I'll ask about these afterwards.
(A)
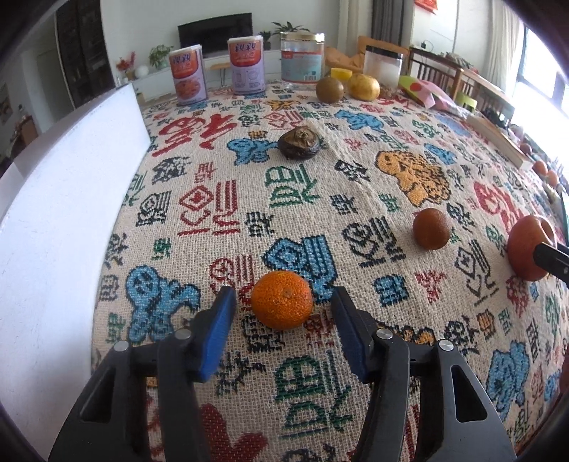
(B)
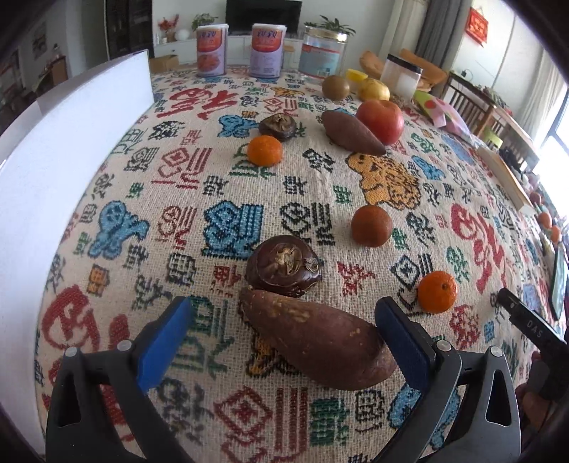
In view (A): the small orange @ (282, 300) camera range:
10.2 cm.
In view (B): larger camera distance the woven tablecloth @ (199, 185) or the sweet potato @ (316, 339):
The woven tablecloth.
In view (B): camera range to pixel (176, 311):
9.1 cm.
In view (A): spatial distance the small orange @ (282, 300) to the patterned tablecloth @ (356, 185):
12.8 cm.
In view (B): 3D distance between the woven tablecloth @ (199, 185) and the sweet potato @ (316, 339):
15.1 cm.
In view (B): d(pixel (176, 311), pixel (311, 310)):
6.4 cm.
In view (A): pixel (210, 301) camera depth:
12.4 cm.
